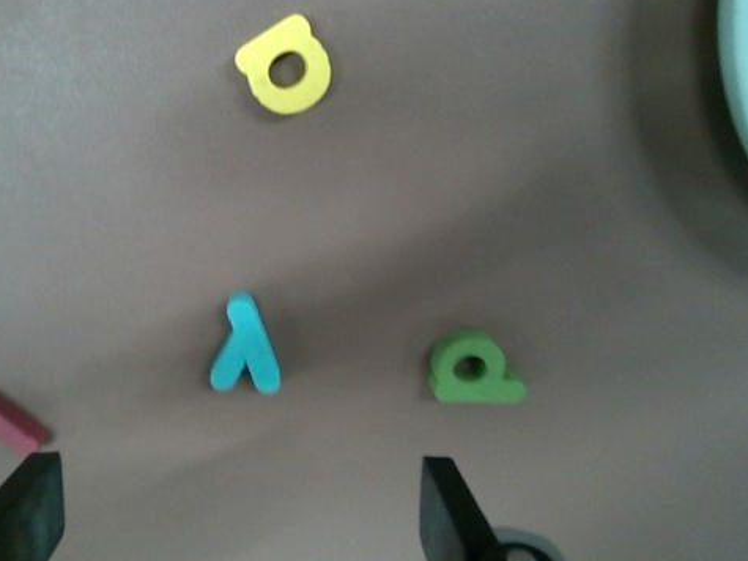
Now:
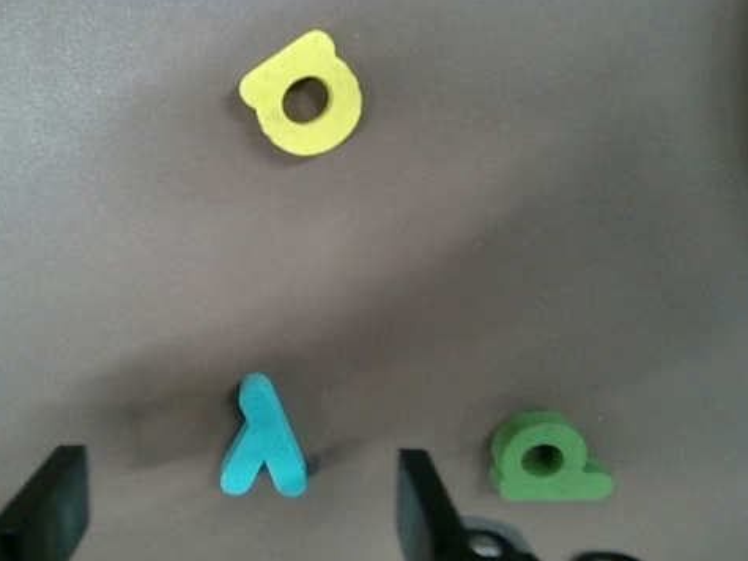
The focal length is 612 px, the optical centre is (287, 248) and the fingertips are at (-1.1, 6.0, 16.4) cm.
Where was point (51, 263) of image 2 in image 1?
[78, 196]
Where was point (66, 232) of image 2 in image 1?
[92, 171]
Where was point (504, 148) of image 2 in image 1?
[444, 115]
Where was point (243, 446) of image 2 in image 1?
[228, 350]
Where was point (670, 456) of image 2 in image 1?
[573, 370]
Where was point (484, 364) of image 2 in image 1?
[425, 290]
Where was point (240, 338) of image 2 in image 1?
[229, 261]
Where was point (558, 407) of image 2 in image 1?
[483, 326]
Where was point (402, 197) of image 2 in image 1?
[362, 151]
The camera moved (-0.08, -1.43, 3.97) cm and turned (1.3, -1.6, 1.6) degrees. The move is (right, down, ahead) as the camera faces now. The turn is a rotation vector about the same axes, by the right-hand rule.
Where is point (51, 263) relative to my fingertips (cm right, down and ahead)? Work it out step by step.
Match in image 1: (78, 196)
Lens distortion: small
Corrected for the turn = (78, 196) rotated by (-1.3, 1.6, -1.6) degrees = (96, 216)
Disparity in y = 216 - 263 = -47 px
Pixels from centre = 216 - 248 = -32 px
Depth = (focal length * move down - pixels from centre * move ahead) / disparity = (612 * (-1.43) - (-32) * 3.97) / (-47) = (-875.16 - (-127.04)) / (-47) = -748.12 / (-47) = 15.9 cm
Right of the camera = (x - centre x) * depth / focal length = (51 - 287) * 15.9 / 612 = -6.1 cm
Down from the camera = (y - centre y) * depth / focal length = (263 - 248) * 15.9 / 612 = 0.4 cm
Offset = (right, down, depth) - fingertips = (-6.1, 0.4, 15.9) - (-1.1, 6.0, 16.4) = (-5.0, -5.6, -0.5) cm
Is that point where the fingertips would close? no
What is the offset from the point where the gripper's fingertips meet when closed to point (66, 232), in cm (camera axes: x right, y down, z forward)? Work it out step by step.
Match in image 1: (92, 171)
Lens distortion: small
Corrected for the turn = (92, 171) rotated by (-1.3, 1.6, -1.6) degrees = (109, 191)
Disparity in x = 109 - 66 = 43 px
Pixels from centre = 109 - 287 = -178 px
Depth = (focal length * move right - pixels from centre * move ahead) / disparity = (612 * (-0.08) - (-178) * 3.97) / 43 = (-48.96 - (-706.66)) / 43 = 657.7 / 43 = 15.3 cm
Right of the camera = (x - centre x) * depth / focal length = (66 - 287) * 15.3 / 612 = -5.5 cm
Down from the camera = (y - centre y) * depth / focal length = (232 - 248) * 15.3 / 612 = -0.4 cm
Offset = (right, down, depth) - fingertips = (-5.5, -0.4, 15.3) - (-1.1, 6.0, 16.4) = (-4.4, -6.4, -1.1) cm
Is that point where the fingertips would close? no
